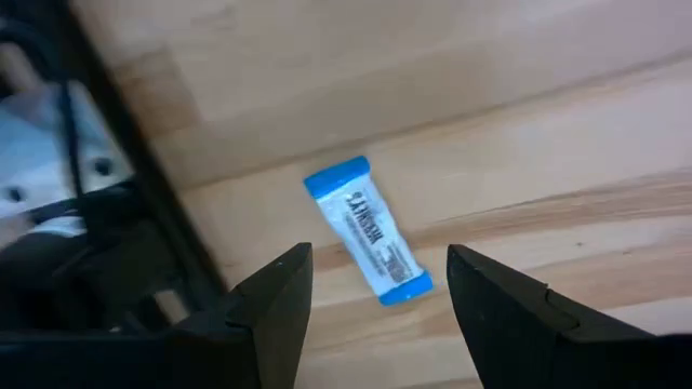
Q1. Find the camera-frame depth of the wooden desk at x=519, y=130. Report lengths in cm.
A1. Measured from the camera, the wooden desk at x=519, y=130 is 17.7 centimetres away.

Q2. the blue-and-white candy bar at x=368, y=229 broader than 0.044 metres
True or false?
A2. false

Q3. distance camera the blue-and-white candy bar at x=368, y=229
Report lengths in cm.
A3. The blue-and-white candy bar at x=368, y=229 lies at roughly 19.5 centimetres from the camera.

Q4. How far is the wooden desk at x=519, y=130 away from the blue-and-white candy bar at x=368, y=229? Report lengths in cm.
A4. distance from the wooden desk at x=519, y=130 to the blue-and-white candy bar at x=368, y=229 is roughly 9.4 centimetres

